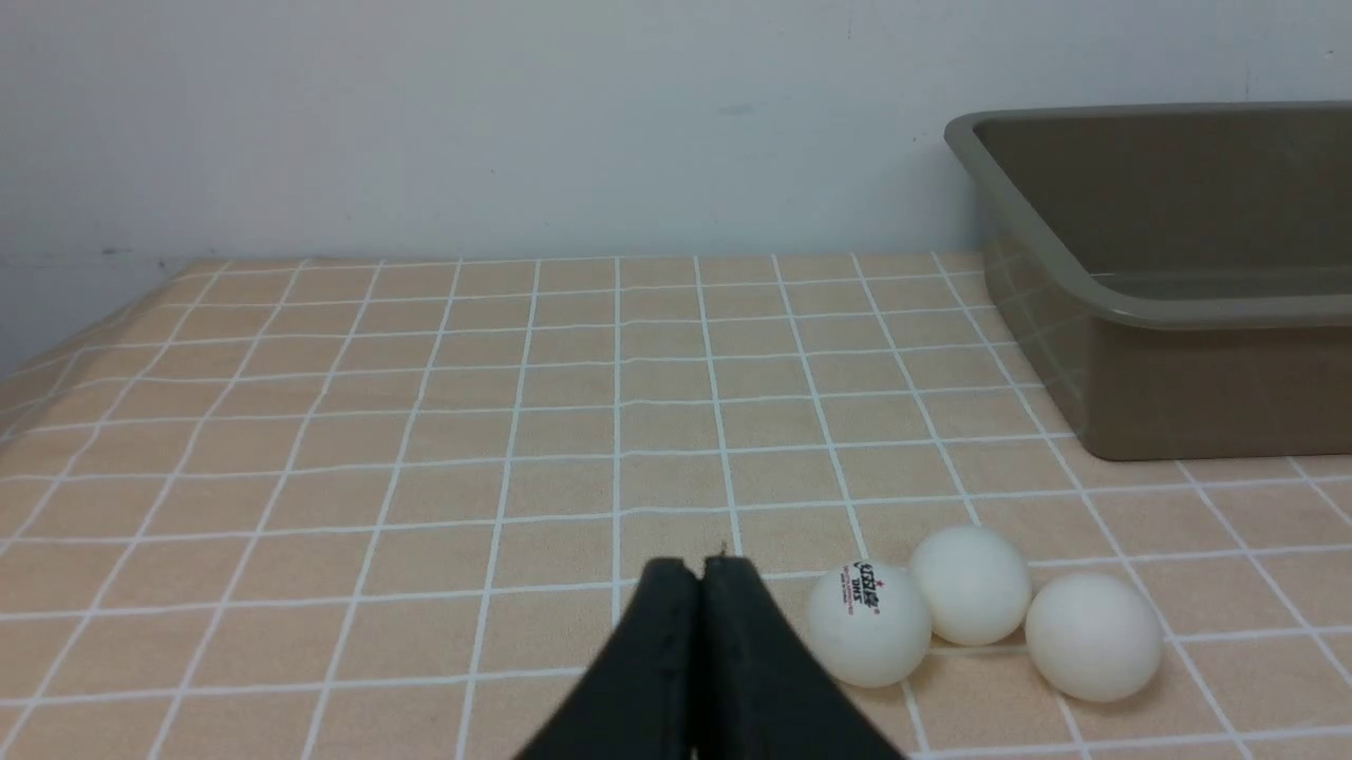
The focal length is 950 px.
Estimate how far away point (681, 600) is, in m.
0.10
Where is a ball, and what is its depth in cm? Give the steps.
Position in the image: (1091, 629)
Endpoints: (1066, 693), (1122, 580)
Apparent size = sqrt((1122 - 1066)^2 + (693 - 580)^2) = 126 px
True size: about 3.9 cm
Depth = focal length * true size / apparent size = 950 * 3.9 / 126 = 29.4 cm
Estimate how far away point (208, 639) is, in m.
0.33
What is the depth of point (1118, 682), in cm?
28.3
